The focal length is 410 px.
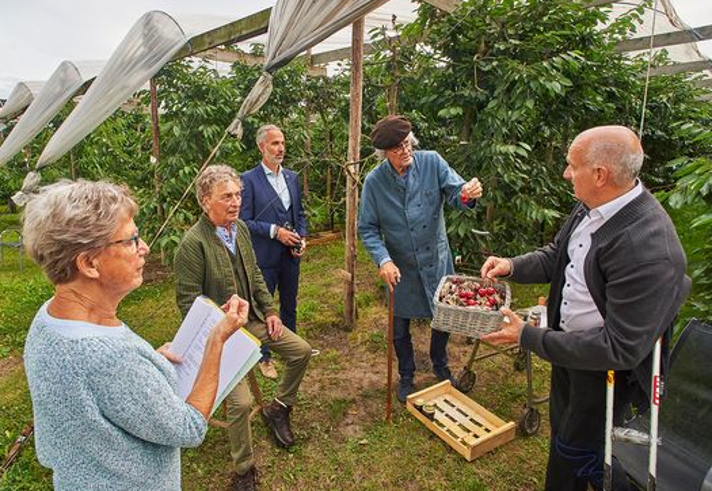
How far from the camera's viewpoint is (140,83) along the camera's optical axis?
3.97 metres

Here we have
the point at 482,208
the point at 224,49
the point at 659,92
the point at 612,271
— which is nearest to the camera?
the point at 612,271

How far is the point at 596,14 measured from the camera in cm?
474

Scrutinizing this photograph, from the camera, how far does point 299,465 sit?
2.85 metres

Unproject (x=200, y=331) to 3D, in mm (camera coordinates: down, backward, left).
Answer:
(363, -1675, 657)

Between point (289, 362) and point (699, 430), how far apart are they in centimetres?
244

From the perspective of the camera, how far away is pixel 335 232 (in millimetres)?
8755

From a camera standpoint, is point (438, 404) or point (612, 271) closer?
point (612, 271)

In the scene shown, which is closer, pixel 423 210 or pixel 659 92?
pixel 423 210

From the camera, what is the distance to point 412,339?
4630 mm

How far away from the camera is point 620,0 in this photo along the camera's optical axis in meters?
4.79

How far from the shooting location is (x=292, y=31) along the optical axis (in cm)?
298

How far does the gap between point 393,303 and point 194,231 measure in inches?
63.4

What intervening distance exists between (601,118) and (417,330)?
4.48 m

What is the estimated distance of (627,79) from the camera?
6551mm

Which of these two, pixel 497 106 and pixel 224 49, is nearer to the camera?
pixel 497 106

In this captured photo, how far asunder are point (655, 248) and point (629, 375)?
0.61m

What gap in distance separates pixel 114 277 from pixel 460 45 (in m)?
4.69

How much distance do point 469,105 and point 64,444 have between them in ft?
16.2

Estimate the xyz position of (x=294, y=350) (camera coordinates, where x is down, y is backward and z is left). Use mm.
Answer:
(766, -2928, 449)

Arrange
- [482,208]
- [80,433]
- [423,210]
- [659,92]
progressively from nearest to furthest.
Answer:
[80,433], [423,210], [482,208], [659,92]

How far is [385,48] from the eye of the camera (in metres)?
5.44

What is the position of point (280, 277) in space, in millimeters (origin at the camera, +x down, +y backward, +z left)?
(317, -3968, 751)
